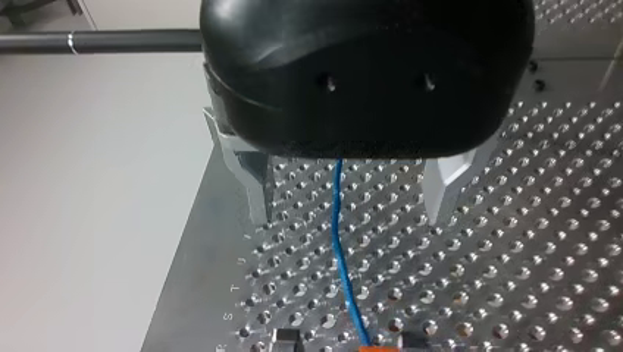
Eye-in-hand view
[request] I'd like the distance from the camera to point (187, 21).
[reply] Approx. 177.8 centimetres
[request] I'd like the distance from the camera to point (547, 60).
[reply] Approx. 43.1 centimetres
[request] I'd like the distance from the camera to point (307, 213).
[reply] Approx. 33.0 centimetres
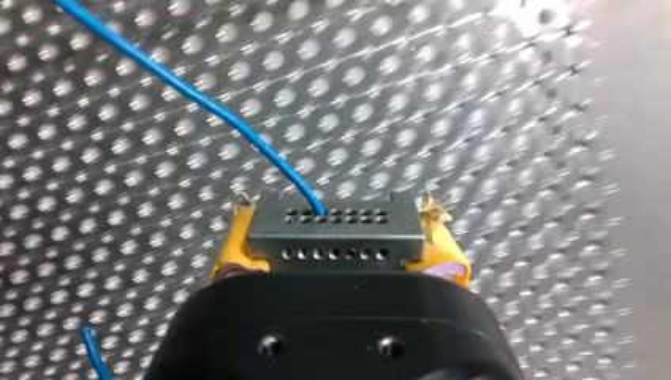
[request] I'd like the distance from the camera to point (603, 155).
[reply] Approx. 26.0 centimetres
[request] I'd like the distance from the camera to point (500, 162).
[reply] Approx. 26.6 centimetres
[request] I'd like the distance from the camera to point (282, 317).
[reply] Approx. 8.0 centimetres
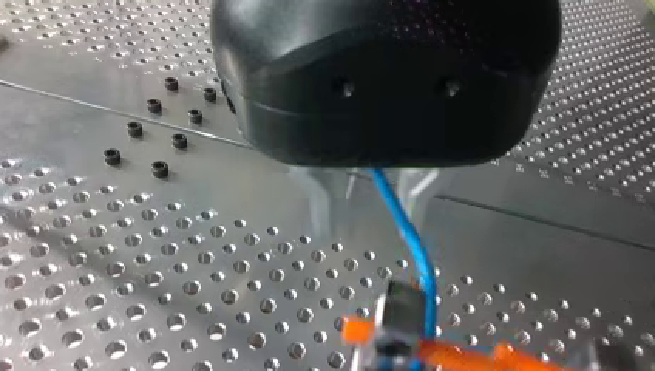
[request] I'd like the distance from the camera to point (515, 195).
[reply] Approx. 34.7 centimetres
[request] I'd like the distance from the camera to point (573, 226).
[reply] Approx. 33.4 centimetres
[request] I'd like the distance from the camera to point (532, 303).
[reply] Approx. 27.8 centimetres
